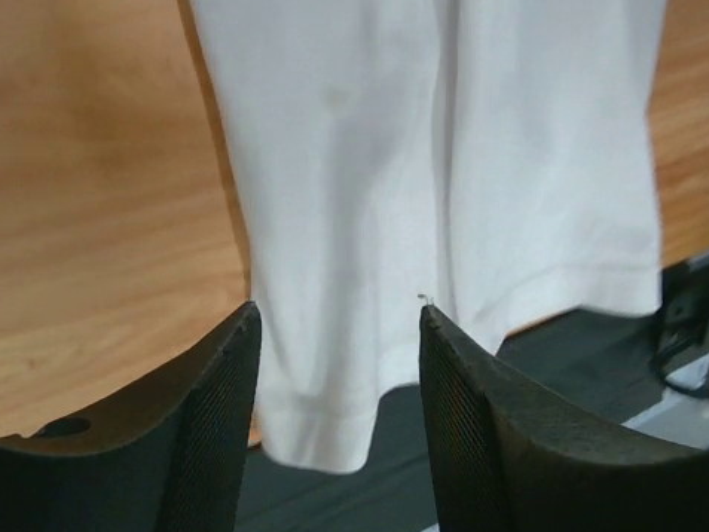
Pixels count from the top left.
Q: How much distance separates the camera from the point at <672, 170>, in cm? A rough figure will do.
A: 31 cm
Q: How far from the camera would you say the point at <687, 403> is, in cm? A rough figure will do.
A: 43 cm
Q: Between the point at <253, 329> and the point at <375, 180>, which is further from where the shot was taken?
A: the point at <375, 180>
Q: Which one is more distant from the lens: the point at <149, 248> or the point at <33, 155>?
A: the point at <149, 248>
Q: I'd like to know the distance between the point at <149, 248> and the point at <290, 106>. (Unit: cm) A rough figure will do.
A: 7 cm
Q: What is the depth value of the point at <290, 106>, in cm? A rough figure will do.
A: 20 cm
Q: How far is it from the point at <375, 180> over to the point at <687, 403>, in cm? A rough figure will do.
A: 34 cm
